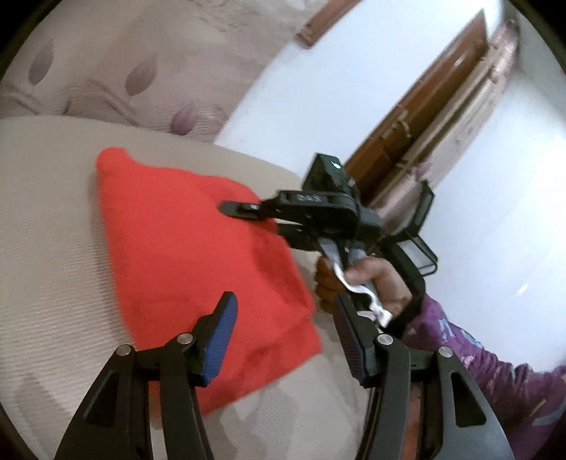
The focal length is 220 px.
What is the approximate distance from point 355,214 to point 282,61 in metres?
0.413

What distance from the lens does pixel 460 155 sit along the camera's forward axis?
1.124 metres

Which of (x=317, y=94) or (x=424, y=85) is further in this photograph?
(x=424, y=85)

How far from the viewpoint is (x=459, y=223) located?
1.252 meters

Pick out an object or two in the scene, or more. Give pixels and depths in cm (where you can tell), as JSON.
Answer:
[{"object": "purple sleeve", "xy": [495, 368]}, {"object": "red garment", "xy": [198, 255], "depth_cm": 18.2}]

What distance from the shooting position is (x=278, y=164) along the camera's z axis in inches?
25.70

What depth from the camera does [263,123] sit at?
500mm

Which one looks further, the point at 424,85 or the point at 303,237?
the point at 424,85

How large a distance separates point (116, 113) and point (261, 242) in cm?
37.0

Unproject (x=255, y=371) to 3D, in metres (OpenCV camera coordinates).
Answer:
(-0.024, 0.109, 0.159)

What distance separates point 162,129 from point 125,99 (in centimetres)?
12.0

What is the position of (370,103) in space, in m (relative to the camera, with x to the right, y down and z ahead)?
(0.303, -0.479, 0.616)

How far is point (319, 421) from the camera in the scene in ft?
0.521

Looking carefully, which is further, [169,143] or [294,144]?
[294,144]

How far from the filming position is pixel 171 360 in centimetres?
6.1

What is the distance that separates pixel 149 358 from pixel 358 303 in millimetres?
203

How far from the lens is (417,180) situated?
99.3 cm

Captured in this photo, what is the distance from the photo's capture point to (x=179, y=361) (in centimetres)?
6.2
